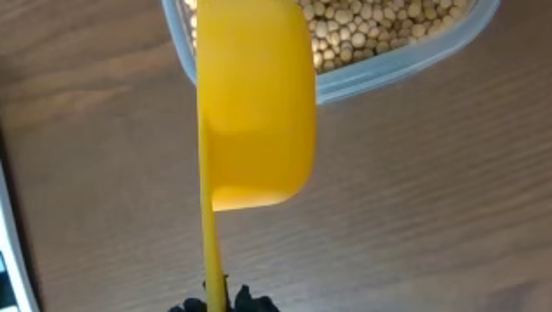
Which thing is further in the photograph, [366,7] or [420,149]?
[420,149]

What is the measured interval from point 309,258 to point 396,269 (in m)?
0.050

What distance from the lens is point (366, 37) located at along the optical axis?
29.3 centimetres

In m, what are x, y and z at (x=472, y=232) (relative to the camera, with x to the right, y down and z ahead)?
(0.108, 0.043, 0.331)

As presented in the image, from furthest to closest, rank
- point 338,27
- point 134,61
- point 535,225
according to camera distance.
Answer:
1. point 134,61
2. point 535,225
3. point 338,27

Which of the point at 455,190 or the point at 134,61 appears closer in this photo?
the point at 455,190

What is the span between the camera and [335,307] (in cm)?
33.8

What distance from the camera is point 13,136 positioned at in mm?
368

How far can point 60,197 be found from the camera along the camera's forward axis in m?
0.362

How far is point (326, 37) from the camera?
0.289m

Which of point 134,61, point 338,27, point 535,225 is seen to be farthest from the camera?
point 134,61

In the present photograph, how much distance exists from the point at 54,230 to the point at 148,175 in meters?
0.076

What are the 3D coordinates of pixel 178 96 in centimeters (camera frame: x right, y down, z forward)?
(-6.3, -3.8, 35.6)

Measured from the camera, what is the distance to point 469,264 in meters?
0.331

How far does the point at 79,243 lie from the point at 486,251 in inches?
9.71

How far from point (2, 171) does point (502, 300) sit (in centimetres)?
32.0

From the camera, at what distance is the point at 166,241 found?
1.155ft

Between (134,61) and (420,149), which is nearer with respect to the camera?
(420,149)

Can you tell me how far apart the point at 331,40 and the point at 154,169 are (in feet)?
0.464

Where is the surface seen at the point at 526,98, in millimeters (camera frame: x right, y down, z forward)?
(138, -32, 332)

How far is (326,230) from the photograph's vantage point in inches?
13.43

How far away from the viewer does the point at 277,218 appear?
34.5 centimetres

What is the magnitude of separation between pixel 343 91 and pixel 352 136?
7.2cm
